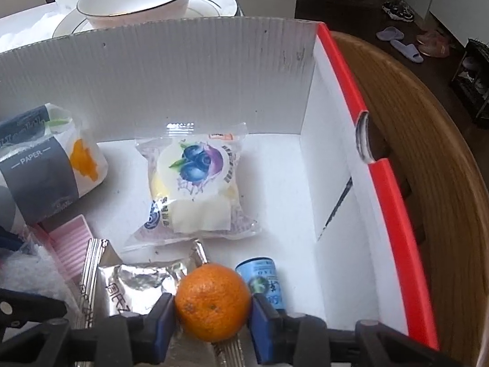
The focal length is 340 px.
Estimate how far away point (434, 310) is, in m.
0.232
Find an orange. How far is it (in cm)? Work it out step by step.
Position in the image: (212, 299)
Opposite edges: (194, 269), (232, 336)
Apparent size = √((232 - 194)² + (336 - 269)²) = 77 px
Physical size ≈ 3.2 cm
Depth = focal length × physical size / apparent size = 340 × 3.2 / 77 = 14.1 cm
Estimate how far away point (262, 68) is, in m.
0.215
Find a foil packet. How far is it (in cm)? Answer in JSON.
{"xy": [114, 287], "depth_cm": 17.3}
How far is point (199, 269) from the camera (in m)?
0.144
